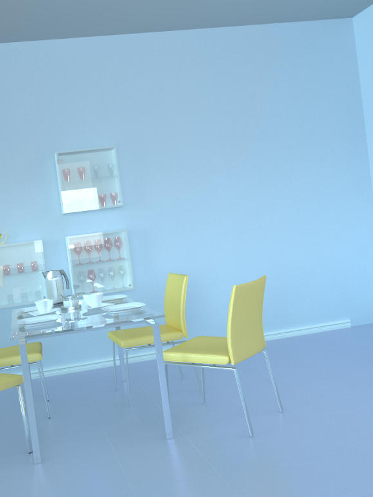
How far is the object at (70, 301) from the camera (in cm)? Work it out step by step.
Edges: (62, 302), (81, 302)
Physical span ≈ 11.2 cm
Span in the image = 81 - 62 = 19 px
Focal length ≈ 570 px
Distance from the camera = focal length × physical span / span in the image = 570 × 11.2 / 19 = 336.0 cm
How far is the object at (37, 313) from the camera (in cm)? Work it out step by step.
Edges: (28, 313), (60, 310)
Physical span ≈ 18.6 cm
Span in the image = √((60 - 28)² + (313 - 310)²) = 32 px
Distance from the camera = focal length × physical span / span in the image = 570 × 18.6 / 32 = 331.3 cm
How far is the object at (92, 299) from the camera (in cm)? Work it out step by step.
Edges: (82, 296), (103, 296)
Physical span ≈ 11.6 cm
Span in the image = 103 - 82 = 21 px
Distance from the camera = focal length × physical span / span in the image = 570 × 11.6 / 21 = 314.9 cm
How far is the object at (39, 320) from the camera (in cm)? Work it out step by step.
Edges: (17, 321), (60, 317)
Physical span ≈ 22.5 cm
Span in the image = √((60 - 17)² + (321 - 317)²) = 43 px
Distance from the camera = focal length × physical span / span in the image = 570 × 22.5 / 43 = 298.3 cm
